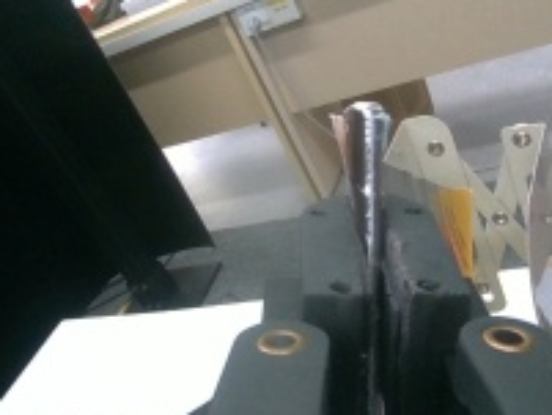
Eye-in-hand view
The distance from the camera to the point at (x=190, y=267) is 191.5 cm.
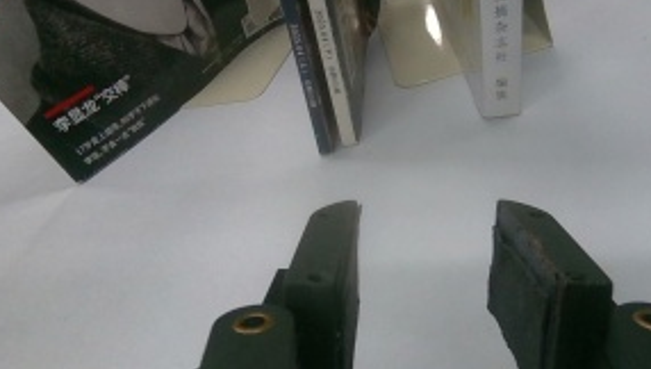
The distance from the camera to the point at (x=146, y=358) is 18.6 cm.
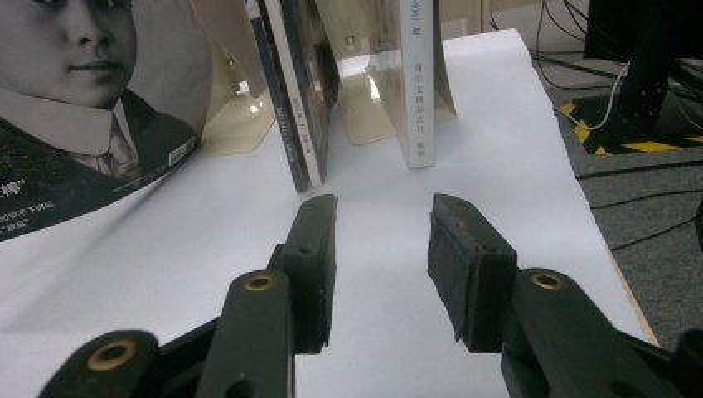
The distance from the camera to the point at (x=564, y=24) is 141.4 cm.
